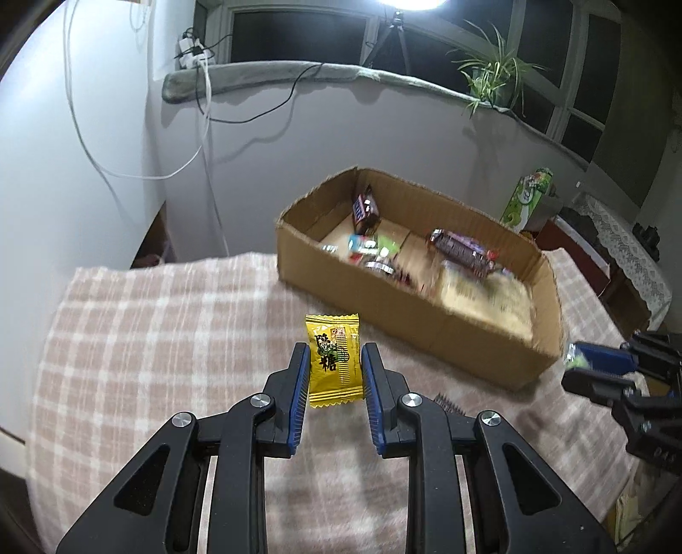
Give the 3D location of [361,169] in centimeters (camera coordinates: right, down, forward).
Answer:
(3.1, -14.0, 30.2)

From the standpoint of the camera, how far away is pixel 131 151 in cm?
34.5

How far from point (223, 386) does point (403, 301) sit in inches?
5.60

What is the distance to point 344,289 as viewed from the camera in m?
0.201

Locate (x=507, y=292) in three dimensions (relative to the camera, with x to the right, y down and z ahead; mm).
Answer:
(160, 9, 209)

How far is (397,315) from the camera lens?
0.623ft

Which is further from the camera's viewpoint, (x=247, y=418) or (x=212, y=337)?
(x=212, y=337)

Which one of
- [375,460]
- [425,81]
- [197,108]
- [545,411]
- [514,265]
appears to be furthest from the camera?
[425,81]

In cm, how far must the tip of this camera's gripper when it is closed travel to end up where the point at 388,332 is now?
9.3

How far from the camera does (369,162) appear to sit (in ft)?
2.009

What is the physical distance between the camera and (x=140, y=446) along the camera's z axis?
11.8 centimetres

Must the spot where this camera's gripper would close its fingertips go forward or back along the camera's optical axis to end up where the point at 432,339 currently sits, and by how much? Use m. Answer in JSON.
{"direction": "forward", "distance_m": 0.059}

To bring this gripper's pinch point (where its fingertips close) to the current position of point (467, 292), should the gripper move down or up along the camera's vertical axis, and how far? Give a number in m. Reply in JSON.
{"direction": "up", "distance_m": 0.027}

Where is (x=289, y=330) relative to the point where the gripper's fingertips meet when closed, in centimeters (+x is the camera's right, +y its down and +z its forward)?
(-3.8, 0.3, 7.8)

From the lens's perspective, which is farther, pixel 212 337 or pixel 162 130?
pixel 162 130

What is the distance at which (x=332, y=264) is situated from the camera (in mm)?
187

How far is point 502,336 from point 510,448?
0.115 m

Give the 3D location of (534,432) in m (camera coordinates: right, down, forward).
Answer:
(0.179, 0.134, 0.156)

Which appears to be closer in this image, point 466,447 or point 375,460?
point 466,447

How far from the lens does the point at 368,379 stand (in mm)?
98

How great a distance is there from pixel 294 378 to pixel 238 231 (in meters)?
0.663

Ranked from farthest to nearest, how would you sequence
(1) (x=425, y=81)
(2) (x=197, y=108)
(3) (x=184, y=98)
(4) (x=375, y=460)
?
(1) (x=425, y=81), (2) (x=197, y=108), (3) (x=184, y=98), (4) (x=375, y=460)

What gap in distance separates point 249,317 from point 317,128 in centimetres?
49.7

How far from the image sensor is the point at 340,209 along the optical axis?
0.309 metres

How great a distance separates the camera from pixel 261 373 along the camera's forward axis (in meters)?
0.180

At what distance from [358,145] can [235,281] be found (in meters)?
0.499

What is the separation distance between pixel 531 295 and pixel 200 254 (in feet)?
2.589
